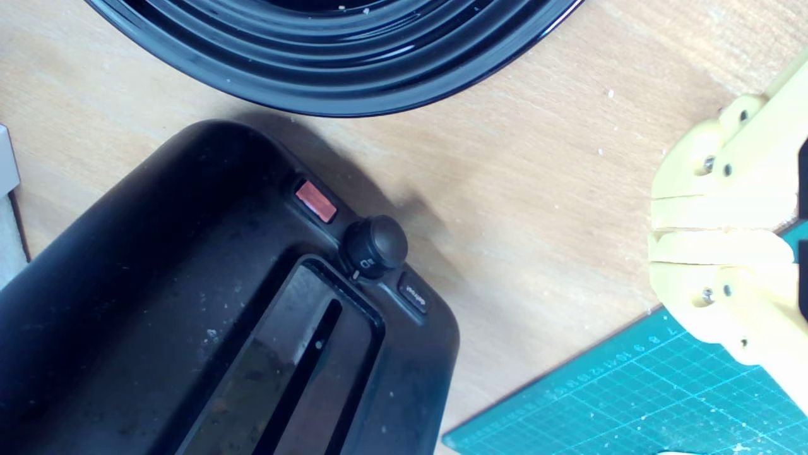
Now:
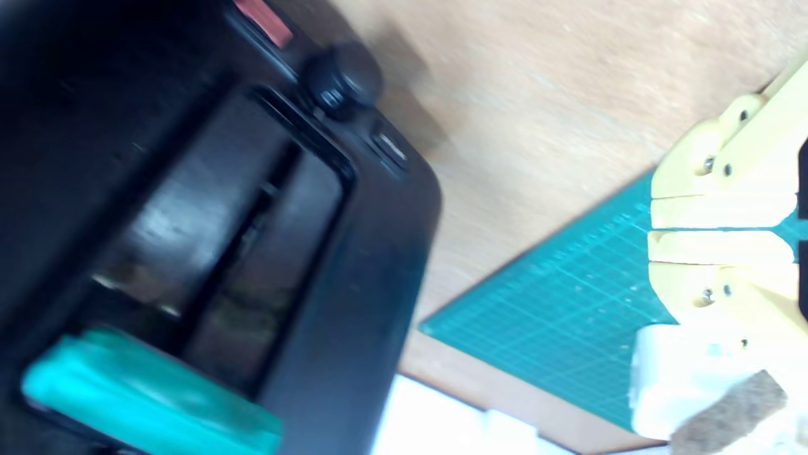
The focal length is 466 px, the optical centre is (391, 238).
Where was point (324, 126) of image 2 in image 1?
[359, 285]
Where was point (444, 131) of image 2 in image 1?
[460, 273]
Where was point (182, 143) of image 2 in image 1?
[253, 314]
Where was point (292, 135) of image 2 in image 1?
[335, 293]
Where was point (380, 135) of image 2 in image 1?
[405, 286]
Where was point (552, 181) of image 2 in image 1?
[558, 319]
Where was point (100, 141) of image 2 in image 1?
[196, 320]
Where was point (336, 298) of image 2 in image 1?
[364, 438]
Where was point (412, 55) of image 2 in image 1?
[432, 218]
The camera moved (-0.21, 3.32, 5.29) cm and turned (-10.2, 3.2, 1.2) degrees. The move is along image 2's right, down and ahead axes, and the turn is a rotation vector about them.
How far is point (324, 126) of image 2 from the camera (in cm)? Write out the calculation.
Match in image 1: (359, 285)
Lens distortion: small
With the camera's turn undone = (359, 285) rotated by (10.2, -3.2, -1.2) degrees = (333, 203)
Disparity in y = 203 - 126 = 77 px
Pixels from centre = 203 - 238 = -35 px
Depth = (focal length * move down - pixels from centre * move ahead) / disparity = (466 * 3.32 - (-35) * 5.29) / 77 = (1547.12 - (-185.15)) / 77 = 1732.27 / 77 = 22.5 cm
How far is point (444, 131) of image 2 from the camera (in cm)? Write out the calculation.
Match in image 1: (460, 273)
Lens distortion: small
With the camera's turn undone = (460, 273) rotated by (10.2, -3.2, -1.2) degrees = (434, 189)
Disparity in y = 189 - 131 = 58 px
Pixels from centre = 189 - 238 = -49 px
Depth = (focal length * move down - pixels from centre * move ahead) / disparity = (466 * 3.32 - (-49) * 5.29) / 58 = (1547.12 - (-259.21)) / 58 = 1806.33 / 58 = 31.1 cm
